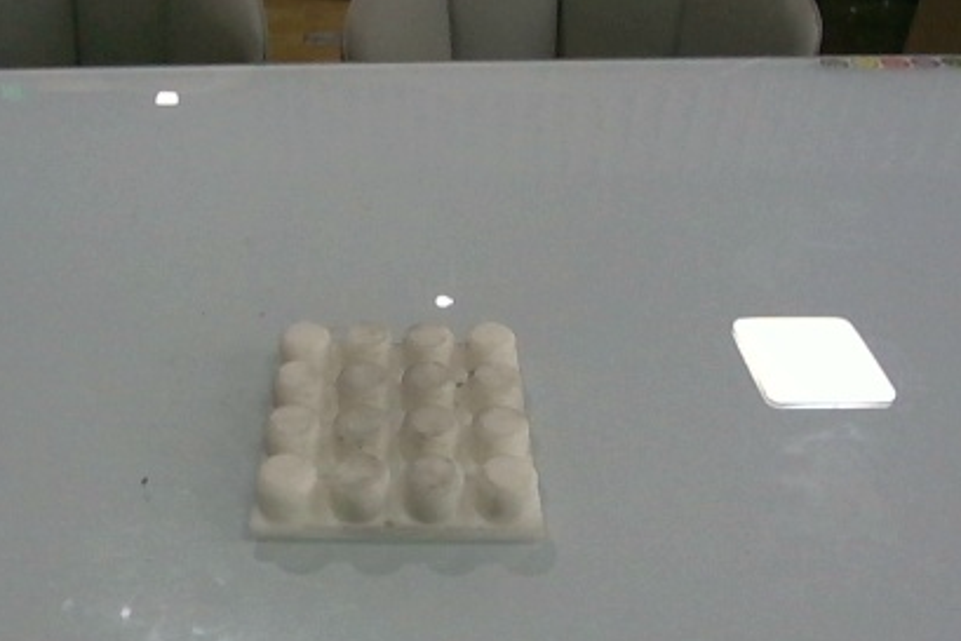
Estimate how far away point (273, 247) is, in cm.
61.8
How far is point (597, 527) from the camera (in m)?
0.41
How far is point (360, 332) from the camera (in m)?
0.48
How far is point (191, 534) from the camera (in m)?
0.42
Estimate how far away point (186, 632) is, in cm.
36.5
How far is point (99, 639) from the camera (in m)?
0.37
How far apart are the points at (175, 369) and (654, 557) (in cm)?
26.2
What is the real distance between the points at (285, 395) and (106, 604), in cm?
12.5
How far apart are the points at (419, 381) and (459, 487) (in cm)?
6.7
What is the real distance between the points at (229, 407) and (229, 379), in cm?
3.1
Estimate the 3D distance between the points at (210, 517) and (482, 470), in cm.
12.8
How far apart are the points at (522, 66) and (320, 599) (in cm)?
81.2
